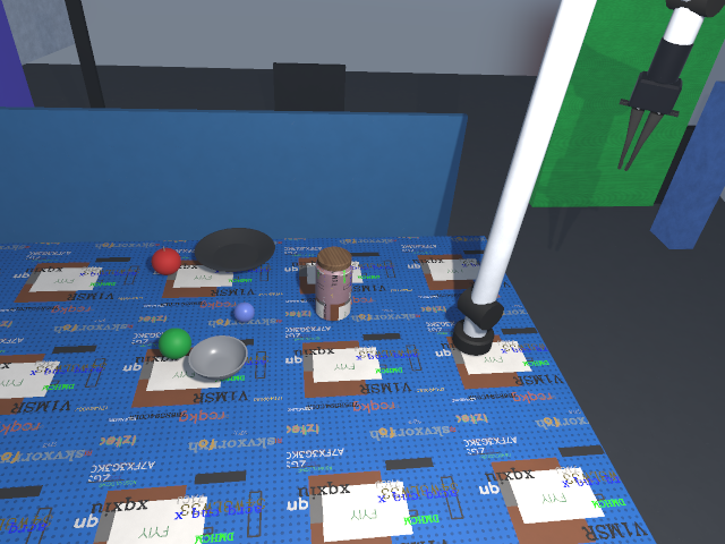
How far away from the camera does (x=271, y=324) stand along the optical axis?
1.070m

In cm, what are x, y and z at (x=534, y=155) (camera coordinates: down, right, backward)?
(-17.7, 26.2, -81.9)

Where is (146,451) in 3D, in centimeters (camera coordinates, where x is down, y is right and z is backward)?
(27.6, -33.1, -82.4)

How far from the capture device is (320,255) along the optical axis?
1029 mm

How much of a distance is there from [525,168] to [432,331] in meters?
0.392

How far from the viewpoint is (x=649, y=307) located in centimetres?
254.0

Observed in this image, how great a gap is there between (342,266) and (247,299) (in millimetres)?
245

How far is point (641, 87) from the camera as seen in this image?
35.55 inches

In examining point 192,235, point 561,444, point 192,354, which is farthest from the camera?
point 192,235

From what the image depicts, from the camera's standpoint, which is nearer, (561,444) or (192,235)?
(561,444)

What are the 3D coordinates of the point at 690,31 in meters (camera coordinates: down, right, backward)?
(-0.371, 0.505, -0.827)

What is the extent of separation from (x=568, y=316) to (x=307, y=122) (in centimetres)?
158.2

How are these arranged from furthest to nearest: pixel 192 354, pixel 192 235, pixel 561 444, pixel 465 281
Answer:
1. pixel 192 235
2. pixel 465 281
3. pixel 192 354
4. pixel 561 444

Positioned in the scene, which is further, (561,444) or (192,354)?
(192,354)

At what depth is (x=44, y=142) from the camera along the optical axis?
56.19 inches

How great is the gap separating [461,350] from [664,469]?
1.261m

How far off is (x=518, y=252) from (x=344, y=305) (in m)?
1.995

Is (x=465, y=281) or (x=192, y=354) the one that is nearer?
(x=192, y=354)

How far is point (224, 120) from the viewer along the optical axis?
4.762 ft

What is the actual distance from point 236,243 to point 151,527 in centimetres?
69.6

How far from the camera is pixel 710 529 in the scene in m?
1.659

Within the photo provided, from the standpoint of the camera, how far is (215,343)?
991 millimetres

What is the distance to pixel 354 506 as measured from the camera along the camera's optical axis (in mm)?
773
